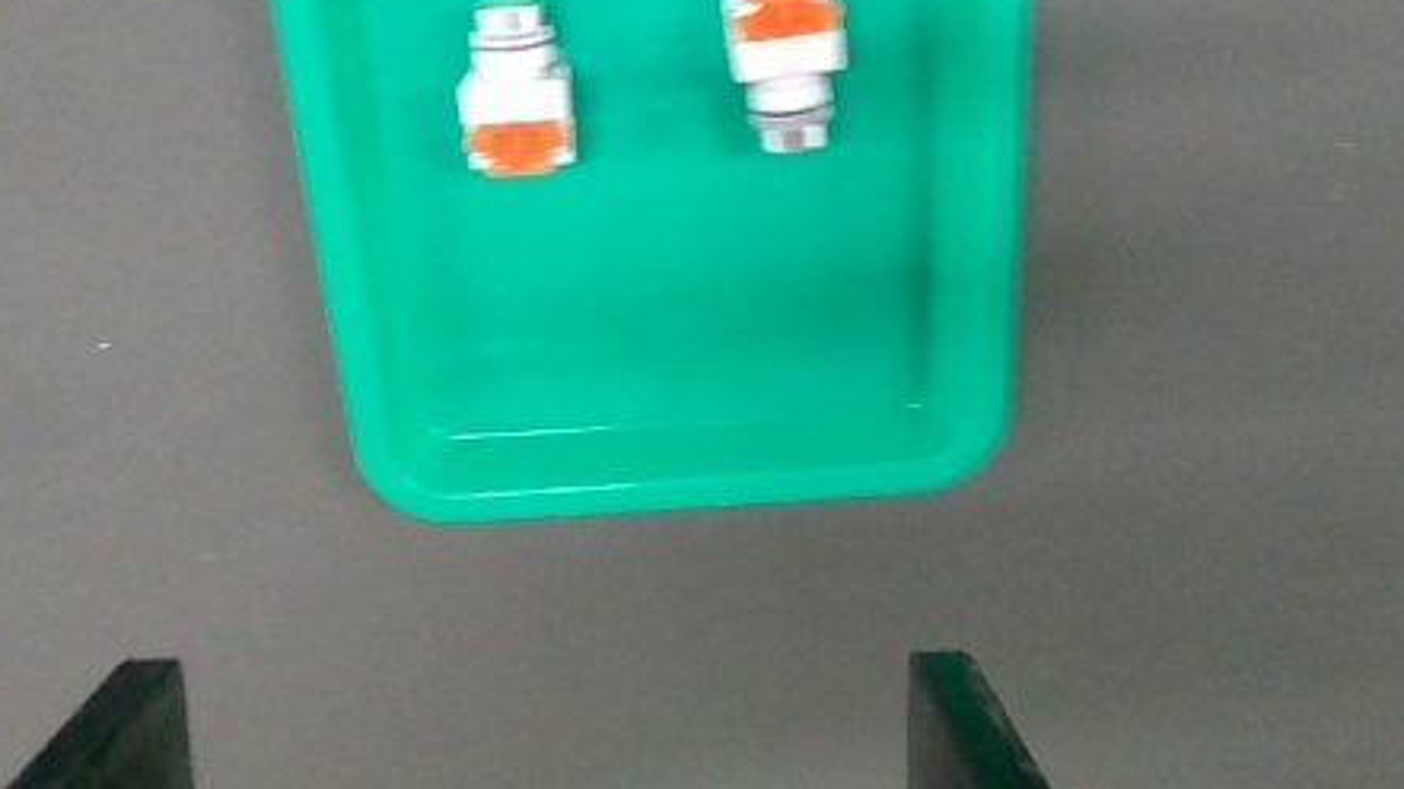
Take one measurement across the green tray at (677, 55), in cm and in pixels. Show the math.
True size ≈ 26.3 cm
Edge pixels: (288, 84), (1025, 31)
Size in the image = √((1025 − 288)² + (84 − 31)²) = 739 px
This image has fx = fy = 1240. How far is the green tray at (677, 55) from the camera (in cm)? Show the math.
Distance from the camera = focal length × true size ÷ size in the image = 1240 × 26.3 ÷ 739 = 44.1 cm
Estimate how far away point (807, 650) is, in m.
0.571
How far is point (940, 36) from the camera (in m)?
0.462
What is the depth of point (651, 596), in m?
0.560
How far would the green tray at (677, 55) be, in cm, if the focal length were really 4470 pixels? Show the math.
Distance from the camera = focal length × true size ÷ size in the image = 4470 × 26.3 ÷ 739 = 159.1 cm
